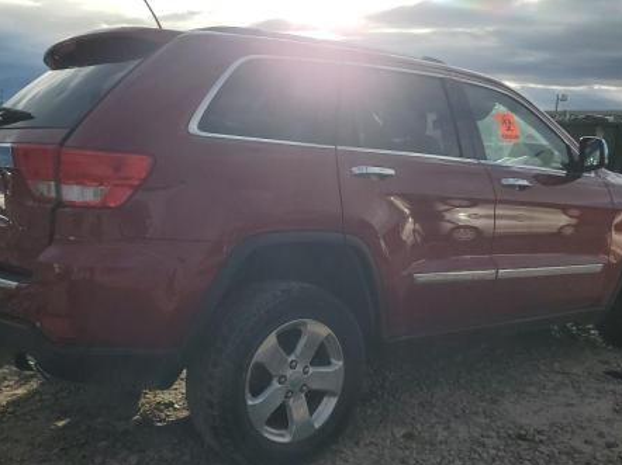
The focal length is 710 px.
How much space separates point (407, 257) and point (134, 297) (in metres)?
1.34

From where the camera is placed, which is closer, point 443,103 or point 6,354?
point 6,354

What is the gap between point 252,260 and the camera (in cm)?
286

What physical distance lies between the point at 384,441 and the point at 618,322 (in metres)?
2.32

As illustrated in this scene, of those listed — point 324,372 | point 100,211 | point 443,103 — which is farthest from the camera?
point 443,103

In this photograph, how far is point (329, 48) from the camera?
10.9 feet

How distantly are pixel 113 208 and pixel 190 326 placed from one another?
1.75 ft

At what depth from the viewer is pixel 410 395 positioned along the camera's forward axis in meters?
3.92

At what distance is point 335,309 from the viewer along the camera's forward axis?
3.04 metres

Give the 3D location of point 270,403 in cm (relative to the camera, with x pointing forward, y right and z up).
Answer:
(291, -17, -71)

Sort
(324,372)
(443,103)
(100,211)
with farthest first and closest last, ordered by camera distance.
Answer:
(443,103), (324,372), (100,211)

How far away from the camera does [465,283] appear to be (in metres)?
3.60

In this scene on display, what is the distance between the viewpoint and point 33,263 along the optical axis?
2.62 metres

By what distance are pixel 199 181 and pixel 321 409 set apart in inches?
45.9

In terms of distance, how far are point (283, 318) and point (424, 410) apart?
1.26m

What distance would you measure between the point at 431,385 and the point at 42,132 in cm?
255

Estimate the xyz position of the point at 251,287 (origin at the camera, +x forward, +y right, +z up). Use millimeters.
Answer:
(2901, -246, -226)

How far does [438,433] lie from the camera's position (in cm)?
344

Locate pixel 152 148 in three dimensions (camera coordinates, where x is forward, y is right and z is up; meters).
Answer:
(2.60, -0.58, 0.31)

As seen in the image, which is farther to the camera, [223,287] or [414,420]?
[414,420]

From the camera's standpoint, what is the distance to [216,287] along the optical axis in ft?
8.86

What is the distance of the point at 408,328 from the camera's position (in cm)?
342
